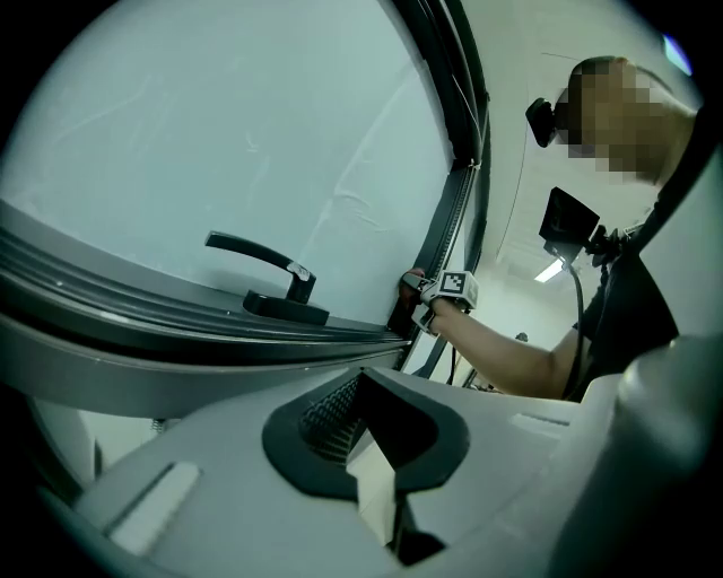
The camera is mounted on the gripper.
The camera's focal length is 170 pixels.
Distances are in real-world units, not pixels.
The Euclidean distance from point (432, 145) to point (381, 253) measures 39.8 centimeters.
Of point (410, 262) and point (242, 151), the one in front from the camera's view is point (242, 151).
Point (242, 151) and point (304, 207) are 10.1 centimeters apart.
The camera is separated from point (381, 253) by 38.7 centimeters.
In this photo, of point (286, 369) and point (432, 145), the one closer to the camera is point (286, 369).
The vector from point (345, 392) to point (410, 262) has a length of 49.9 centimeters.
